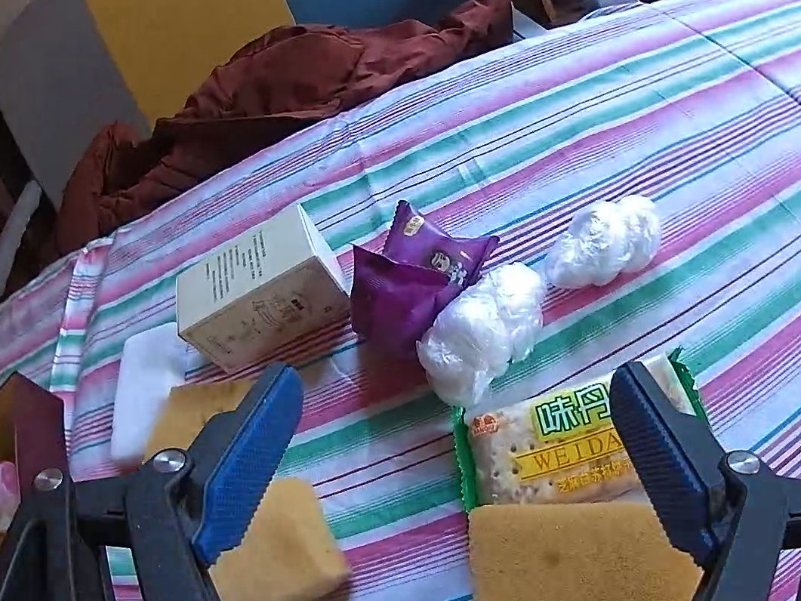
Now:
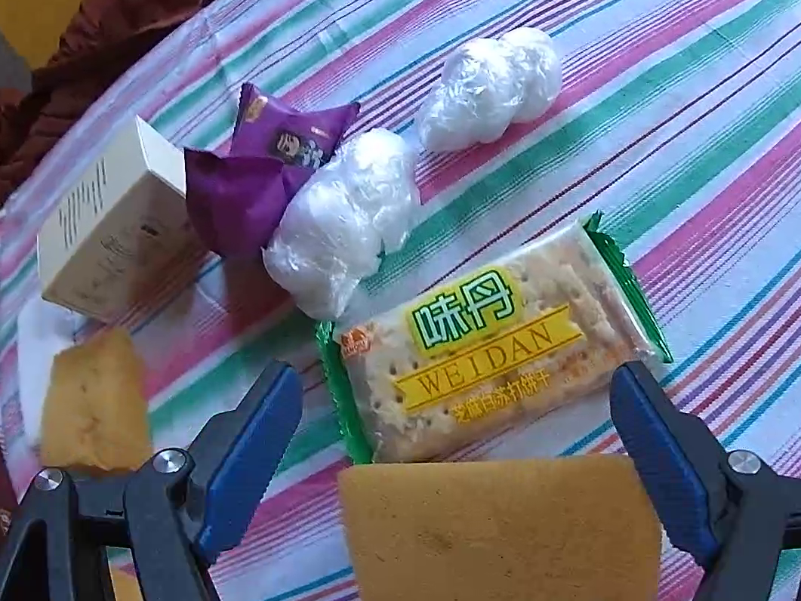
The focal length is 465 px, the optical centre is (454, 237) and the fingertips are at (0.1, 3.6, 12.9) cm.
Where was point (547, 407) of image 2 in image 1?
[626, 487]
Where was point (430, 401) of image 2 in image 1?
[540, 474]
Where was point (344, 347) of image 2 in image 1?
[475, 428]
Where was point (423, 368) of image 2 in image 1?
[538, 449]
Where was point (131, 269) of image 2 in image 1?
[267, 332]
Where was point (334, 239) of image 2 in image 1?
[482, 344]
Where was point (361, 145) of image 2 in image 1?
[507, 274]
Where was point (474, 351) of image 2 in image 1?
[579, 440]
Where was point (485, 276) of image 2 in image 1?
[593, 386]
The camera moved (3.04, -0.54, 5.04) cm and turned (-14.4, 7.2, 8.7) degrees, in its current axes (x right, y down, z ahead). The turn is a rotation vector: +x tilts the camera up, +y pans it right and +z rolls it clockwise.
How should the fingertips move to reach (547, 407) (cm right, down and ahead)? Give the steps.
In image 1: (626, 487)
Lens distortion: too large to triangulate
Depth ≈ 13.5 cm
Right of the camera ≈ 2.9 cm
Down from the camera ≈ 5.3 cm
Offset = (right, down, depth) − fingertips = (2.9, 5.3, 13.5) − (0.1, 3.6, 12.9) = (2.8, 1.7, 0.6) cm
Would closing now pinch that exact spot? maybe
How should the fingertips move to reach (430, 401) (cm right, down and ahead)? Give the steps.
In image 1: (540, 474)
Lens distortion: too large to triangulate
Depth ≈ 13.7 cm
Right of the camera ≈ -0.7 cm
Down from the camera ≈ 5.0 cm
Offset = (right, down, depth) − fingertips = (-0.7, 5.0, 13.7) − (0.1, 3.6, 12.9) = (-0.8, 1.4, 0.8) cm
Would closing now pinch that exact spot? maybe
